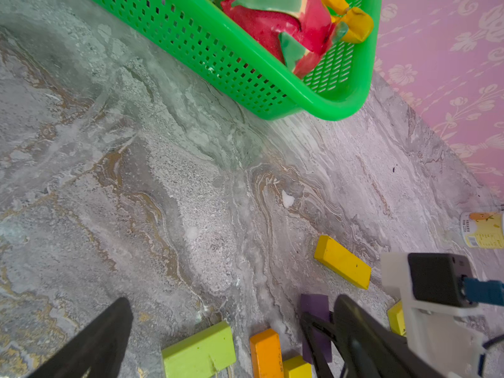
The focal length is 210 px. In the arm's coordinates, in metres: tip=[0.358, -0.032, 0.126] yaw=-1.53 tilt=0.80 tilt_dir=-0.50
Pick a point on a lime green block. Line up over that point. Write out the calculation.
Lime green block: pixel (203, 355)
Going straight down, the gripper lands at: (175, 267)
Offset right in the picture ≈ 0.022 m
Offset up in the picture ≈ -0.065 m
Picture right, in the arm's axes = (cos(yaw), sin(yaw)) = (cos(-1.53), sin(-1.53)) = (0.041, -0.999)
Picture up, in the arm's axes = (-sin(yaw), cos(yaw)) = (0.999, 0.041)
Move = offset right × picture right + offset up × picture up = 0.022 × (0.041, -0.999) + (-0.065) × (0.999, 0.041) = (-0.064, -0.025) m
Goal = tip + move = (0.358, -0.032) + (-0.064, -0.025) = (0.294, -0.057) m
Distance to move = √((-0.064)² + (-0.025)²) = 0.069 m
Already lined up (within 0.02 m)? 0.069 ≥ 0.02, so no
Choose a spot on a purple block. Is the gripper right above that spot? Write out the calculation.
Purple block: pixel (314, 302)
Going straight down, the gripper lands at: (175, 267)
Offset right in the picture ≈ 0.155 m
Offset up in the picture ≈ -0.044 m
Picture right, in the arm's axes = (cos(yaw), sin(yaw)) = (cos(-1.53), sin(-1.53)) = (0.041, -0.999)
Picture up, in the arm's axes = (-sin(yaw), cos(yaw)) = (0.999, 0.041)
Move = offset right × picture right + offset up × picture up = 0.155 × (0.041, -0.999) + (-0.044) × (0.999, 0.041) = (-0.038, -0.157) m
Goal = tip + move = (0.358, -0.032) + (-0.038, -0.157) = (0.320, -0.189) m
Distance to move = √((-0.038)² + (-0.157)²) = 0.162 m
Lined up (within 0.02 m)? 0.162 ≥ 0.02, so no
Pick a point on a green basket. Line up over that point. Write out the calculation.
Green basket: pixel (188, 26)
Going straight down, the gripper lands at: (175, 267)
Offset right in the picture ≈ -0.013 m, after correcting for the viewing angle (in raw pixels, the point is right of the landing spot)
Offset up in the picture ≈ 0.179 m
Picture right, in the arm's axes = (cos(yaw), sin(yaw)) = (cos(-1.53), sin(-1.53)) = (0.041, -0.999)
Picture up, in the arm's axes = (-sin(yaw), cos(yaw)) = (0.999, 0.041)
Move = offset right × picture right + offset up × picture up = -0.013 × (0.041, -0.999) + 0.179 × (0.999, 0.041) = (0.178, 0.020) m
Goal = tip + move = (0.358, -0.032) + (0.178, 0.020) = (0.536, -0.012) m
Distance to move = √(0.178² + 0.020²) = 0.179 m
Already lined up (within 0.02 m)? 0.179 ≥ 0.02, so no
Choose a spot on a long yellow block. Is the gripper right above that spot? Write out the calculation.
Long yellow block: pixel (333, 255)
Going straight down, the gripper lands at: (175, 267)
Offset right in the picture ≈ 0.190 m
Offset up in the picture ≈ 0.002 m
Picture right, in the arm's axes = (cos(yaw), sin(yaw)) = (cos(-1.53), sin(-1.53)) = (0.041, -0.999)
Picture up, in the arm's axes = (-sin(yaw), cos(yaw)) = (0.999, 0.041)
Move = offset right × picture right + offset up × picture up = 0.190 × (0.041, -0.999) + 0.002 × (0.999, 0.041) = (0.010, -0.190) m
Goal = tip + move = (0.358, -0.032) + (0.010, -0.190) = (0.368, -0.222) m
Distance to move = √(0.010² + (-0.190)²) = 0.190 m
Lined up (within 0.02 m)? 0.190 ≥ 0.02, so no
